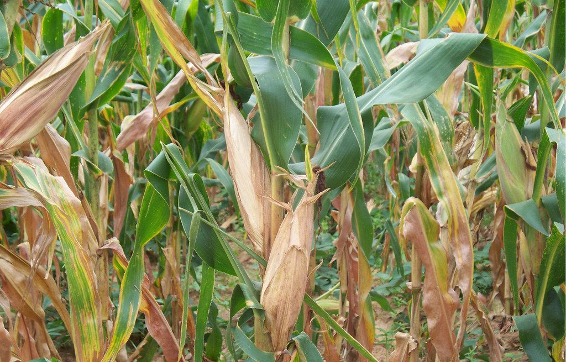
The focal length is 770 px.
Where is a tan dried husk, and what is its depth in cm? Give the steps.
Position in the image: (288, 267)
Endpoints: (273, 349), (305, 183)
Apparent size = sqrt((305 - 273)^2 + (349 - 183)^2) = 169 px
Actual size: about 23.0 cm
Distance = focal length * actual size / apparent size = 770 * 23.0 / 169 = 104.8 cm
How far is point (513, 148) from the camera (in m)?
1.433
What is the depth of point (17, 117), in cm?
109.9
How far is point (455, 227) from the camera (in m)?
1.248
